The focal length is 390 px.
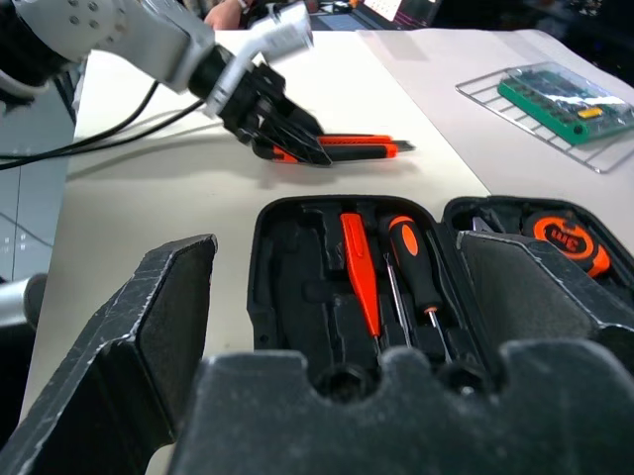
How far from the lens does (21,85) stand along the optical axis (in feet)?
0.90

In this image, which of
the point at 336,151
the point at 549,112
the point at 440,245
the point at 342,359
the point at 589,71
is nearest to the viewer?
the point at 342,359

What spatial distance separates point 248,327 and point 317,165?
0.19 meters

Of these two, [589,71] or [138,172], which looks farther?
[589,71]

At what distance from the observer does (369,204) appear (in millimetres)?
316

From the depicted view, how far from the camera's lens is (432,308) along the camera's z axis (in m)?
0.26

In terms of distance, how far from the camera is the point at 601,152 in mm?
459

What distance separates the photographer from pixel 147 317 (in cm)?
6.1

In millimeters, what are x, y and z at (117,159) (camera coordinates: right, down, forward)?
(-182, -70, 359)

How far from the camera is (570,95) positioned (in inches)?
20.24

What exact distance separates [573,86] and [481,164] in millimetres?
248

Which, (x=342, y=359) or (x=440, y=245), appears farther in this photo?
(x=440, y=245)

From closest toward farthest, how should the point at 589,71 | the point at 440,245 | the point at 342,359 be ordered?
the point at 342,359 → the point at 440,245 → the point at 589,71

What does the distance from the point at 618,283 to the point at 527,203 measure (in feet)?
0.29

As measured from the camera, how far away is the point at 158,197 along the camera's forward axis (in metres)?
0.33

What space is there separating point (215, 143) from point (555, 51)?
2.169ft

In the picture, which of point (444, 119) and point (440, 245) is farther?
point (444, 119)

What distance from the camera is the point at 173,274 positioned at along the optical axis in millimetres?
72

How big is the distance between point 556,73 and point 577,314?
0.64 metres

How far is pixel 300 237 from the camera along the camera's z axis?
0.977 ft

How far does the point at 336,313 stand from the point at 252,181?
16.4 cm

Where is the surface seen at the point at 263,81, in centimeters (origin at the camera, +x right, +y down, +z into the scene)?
(-4.1, -12.6, 31.8)

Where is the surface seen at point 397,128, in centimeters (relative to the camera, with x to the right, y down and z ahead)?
(9.8, -12.5, 45.5)
